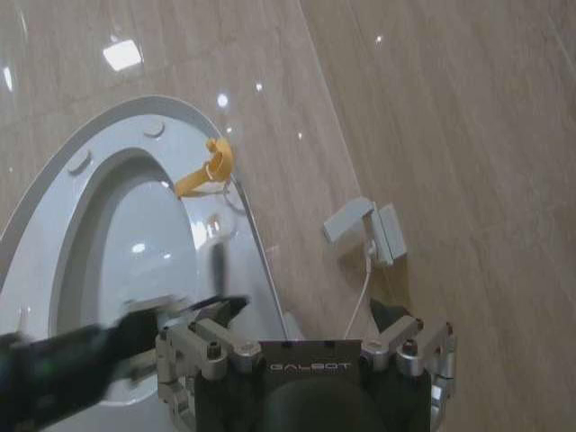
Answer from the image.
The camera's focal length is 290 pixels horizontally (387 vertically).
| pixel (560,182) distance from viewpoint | 273 mm. |
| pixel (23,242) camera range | 430 mm. |
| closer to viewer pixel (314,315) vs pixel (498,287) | Pixel (498,287). |
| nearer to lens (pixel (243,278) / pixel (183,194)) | Pixel (243,278). |
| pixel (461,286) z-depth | 459 mm. |
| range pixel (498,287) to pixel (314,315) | 351 mm. |
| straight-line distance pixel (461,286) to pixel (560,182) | 215 mm. |
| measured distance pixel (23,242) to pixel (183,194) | 247 mm. |
